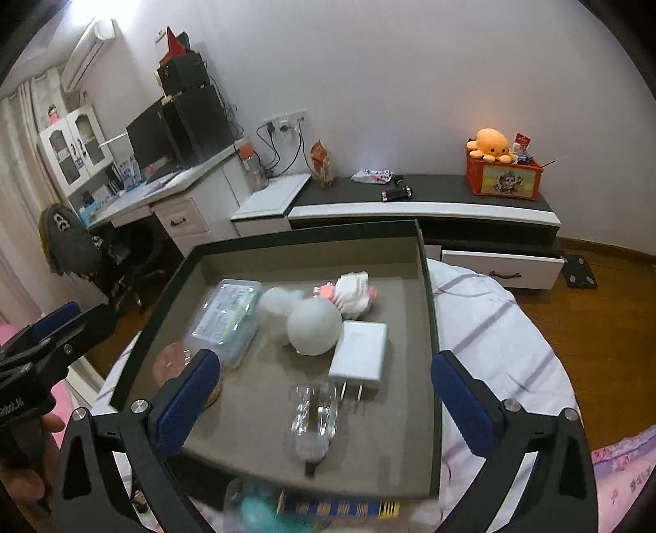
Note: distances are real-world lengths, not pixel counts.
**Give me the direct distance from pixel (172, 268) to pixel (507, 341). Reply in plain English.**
roughly 2157 millimeters

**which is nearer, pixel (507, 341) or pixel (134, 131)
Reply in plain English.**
Pixel (507, 341) is closest.

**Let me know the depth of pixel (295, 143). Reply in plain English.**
Close to 1196 millimeters.

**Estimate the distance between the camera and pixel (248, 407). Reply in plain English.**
Roughly 190 millimeters from the viewpoint.

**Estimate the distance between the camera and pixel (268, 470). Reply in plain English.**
Somewhere near 145 millimeters.

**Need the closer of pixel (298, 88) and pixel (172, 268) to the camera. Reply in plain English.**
Pixel (298, 88) is in front.

